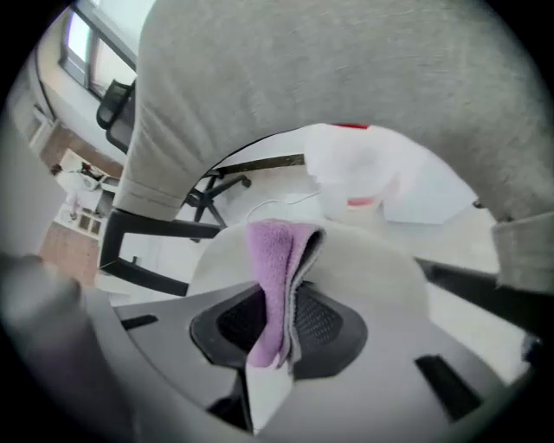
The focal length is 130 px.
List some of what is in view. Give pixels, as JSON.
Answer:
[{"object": "folded purple cloth", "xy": [270, 251]}]

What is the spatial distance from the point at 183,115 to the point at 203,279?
0.938ft

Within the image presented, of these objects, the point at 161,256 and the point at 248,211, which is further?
the point at 161,256

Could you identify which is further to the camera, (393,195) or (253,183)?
(253,183)

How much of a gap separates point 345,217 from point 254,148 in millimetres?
704

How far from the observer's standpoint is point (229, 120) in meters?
0.137

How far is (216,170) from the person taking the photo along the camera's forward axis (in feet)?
3.629

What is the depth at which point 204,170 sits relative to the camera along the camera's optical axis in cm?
20.3

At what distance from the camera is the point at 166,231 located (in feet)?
0.696

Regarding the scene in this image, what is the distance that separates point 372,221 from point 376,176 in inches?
12.91

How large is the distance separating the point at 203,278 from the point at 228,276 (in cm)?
7.0

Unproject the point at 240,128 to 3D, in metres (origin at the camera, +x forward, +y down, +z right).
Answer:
(0.149, -0.118, -0.053)

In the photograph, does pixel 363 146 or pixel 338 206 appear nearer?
pixel 363 146

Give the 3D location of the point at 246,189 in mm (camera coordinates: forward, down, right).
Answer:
(953, -213, -255)

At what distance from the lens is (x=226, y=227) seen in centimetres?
77.8

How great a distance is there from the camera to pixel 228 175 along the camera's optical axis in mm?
1138

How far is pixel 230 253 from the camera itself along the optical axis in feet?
0.782

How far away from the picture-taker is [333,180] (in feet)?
1.071
